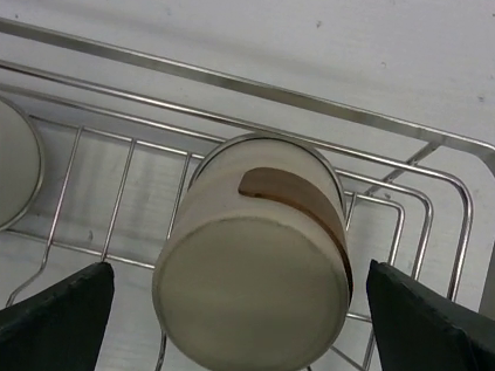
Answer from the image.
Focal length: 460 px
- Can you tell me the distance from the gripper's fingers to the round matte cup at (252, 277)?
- 0.011 m
